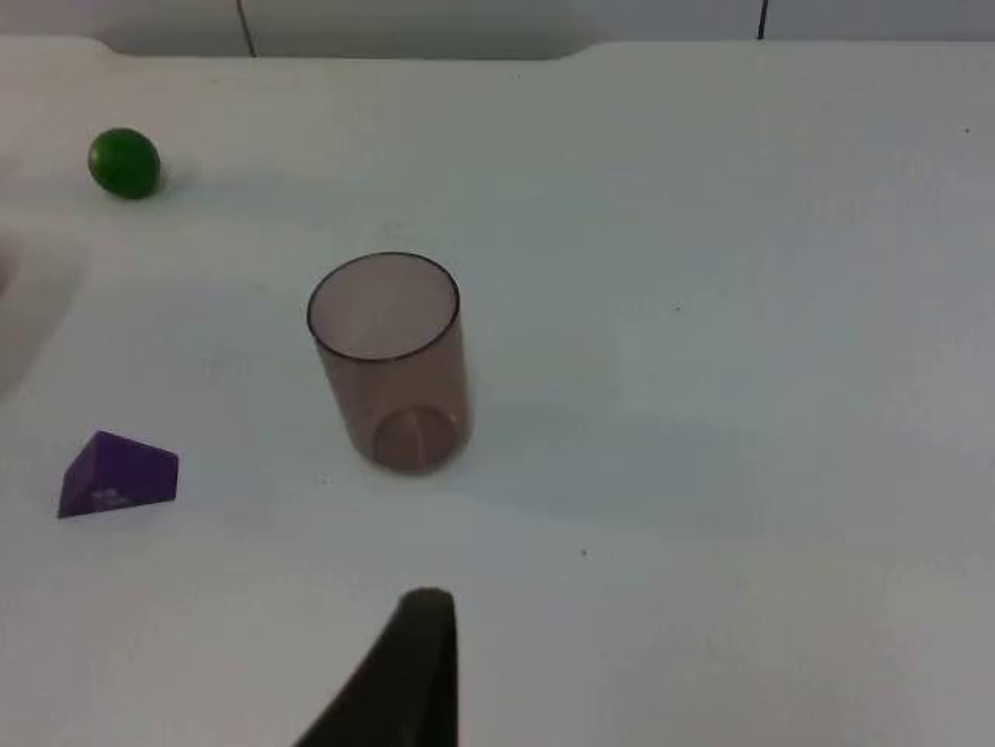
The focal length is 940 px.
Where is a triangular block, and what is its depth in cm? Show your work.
Location: (118, 475)
Opposite edges: (110, 433), (121, 508)
Span in pixels = √((121 − 110)² + (508 − 433)²) = 76 px
True span ≈ 3.8 cm
Depth = focal length × true span ÷ span in pixels = 940 × 3.8 ÷ 76 = 47.0 cm
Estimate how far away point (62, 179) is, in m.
0.668
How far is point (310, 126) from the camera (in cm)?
68.9
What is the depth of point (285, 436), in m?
0.503
